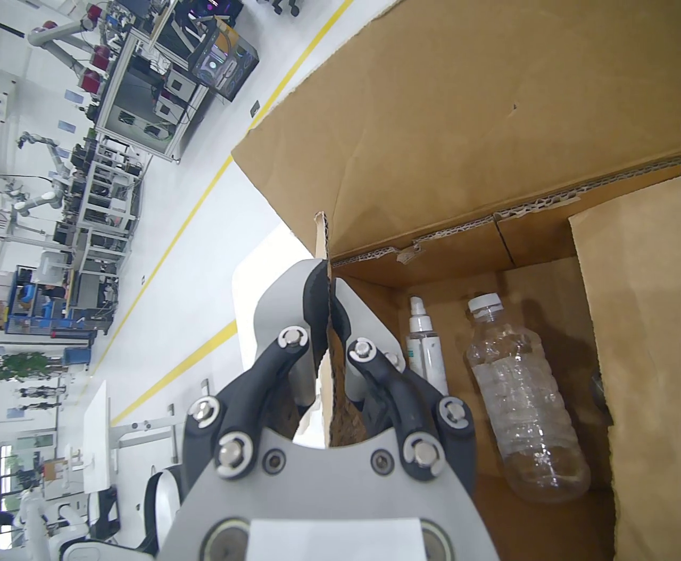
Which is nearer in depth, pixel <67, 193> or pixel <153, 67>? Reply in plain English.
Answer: I'd say pixel <153, 67>.
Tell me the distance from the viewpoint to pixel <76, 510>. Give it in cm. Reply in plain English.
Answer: Somewhere near 282 cm.
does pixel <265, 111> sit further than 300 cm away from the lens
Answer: no
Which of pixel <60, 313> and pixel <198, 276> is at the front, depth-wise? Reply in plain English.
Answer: Pixel <198, 276> is nearer.
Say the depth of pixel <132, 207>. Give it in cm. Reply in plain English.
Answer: I'd say 399 cm.
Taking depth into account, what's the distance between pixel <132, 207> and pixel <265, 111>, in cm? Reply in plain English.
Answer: 344 cm or so.
